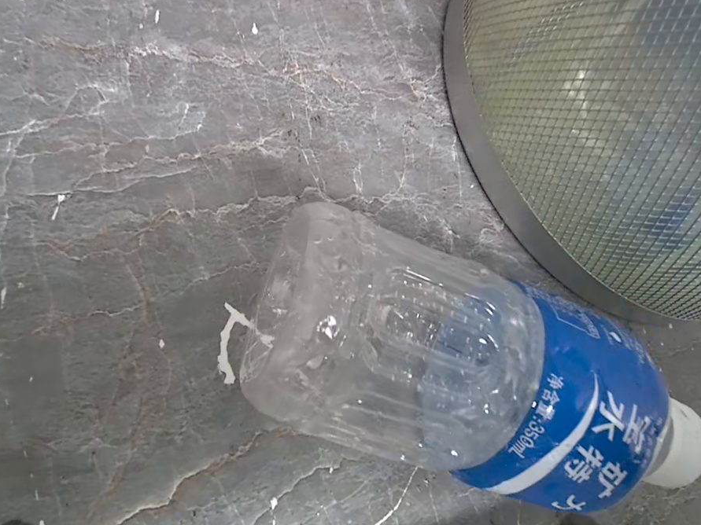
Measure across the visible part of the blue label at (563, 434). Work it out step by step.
Real size ~ 5.7 cm
Edges: (539, 504), (605, 317)
Size in the image = sqrt((605 - 539)**2 + (504 - 317)**2) = 198 px
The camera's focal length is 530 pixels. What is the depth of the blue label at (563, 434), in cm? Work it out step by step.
Distance = focal length * real size / size in the image = 530 * 5.7 / 198 = 15.3 cm
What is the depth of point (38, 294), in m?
0.162
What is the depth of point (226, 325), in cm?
18.1
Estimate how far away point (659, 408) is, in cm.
16.0
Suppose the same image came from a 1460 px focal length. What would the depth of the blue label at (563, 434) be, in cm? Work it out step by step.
Distance = focal length * real size / size in the image = 1460 * 5.7 / 198 = 42.0 cm
